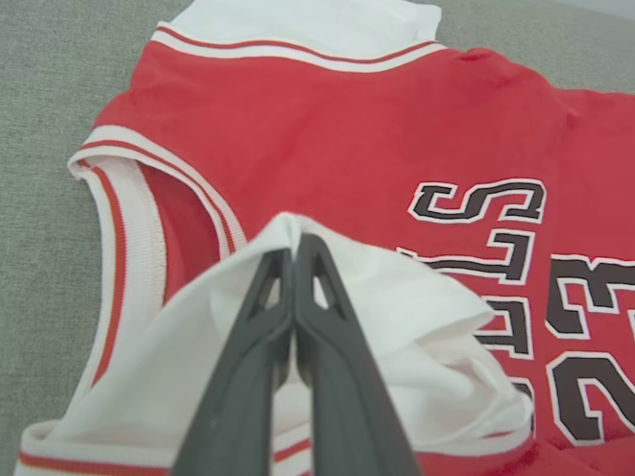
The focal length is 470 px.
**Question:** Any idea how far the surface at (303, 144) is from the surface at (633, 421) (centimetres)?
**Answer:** Around 18.9cm

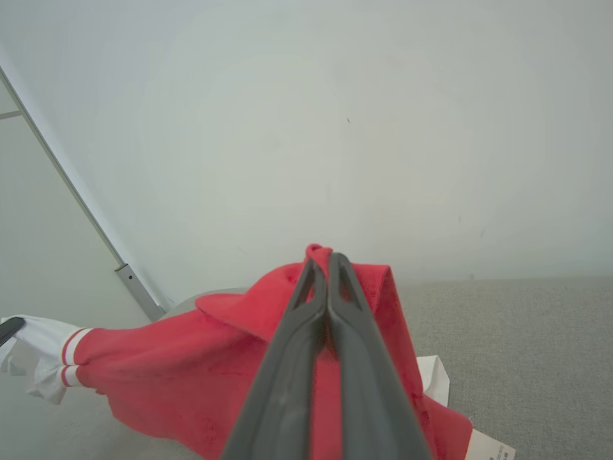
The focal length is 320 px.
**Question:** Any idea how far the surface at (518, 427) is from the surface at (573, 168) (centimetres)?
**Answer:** Around 36.8cm

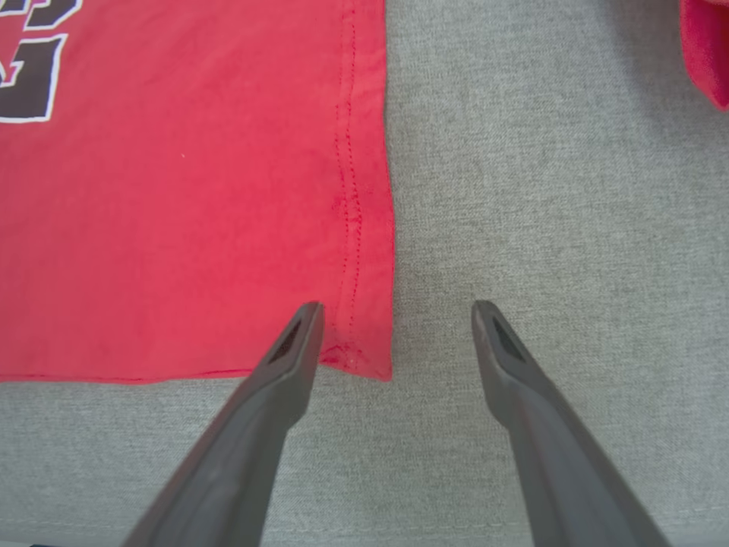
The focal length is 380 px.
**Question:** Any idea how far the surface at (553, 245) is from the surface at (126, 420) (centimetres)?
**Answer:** Around 17.1cm

